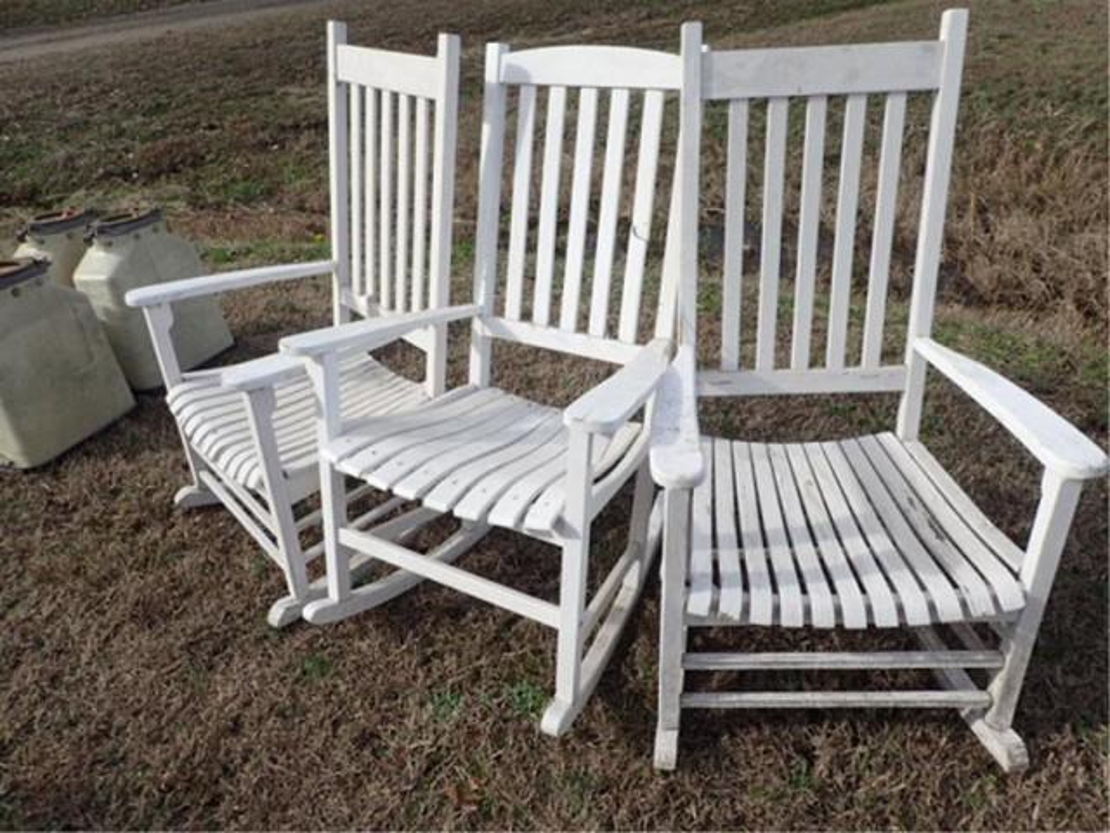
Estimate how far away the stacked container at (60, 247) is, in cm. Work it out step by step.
Edge pixels: (88, 209), (59, 282)
Actual size ~ 28.5 cm
Size in pixels = sqrt((88 - 59)**2 + (282 - 209)**2) = 79 px
Focal length ~ 820 px
Depth = focal length * actual size / size in pixels = 820 * 28.5 / 79 = 295.8 cm
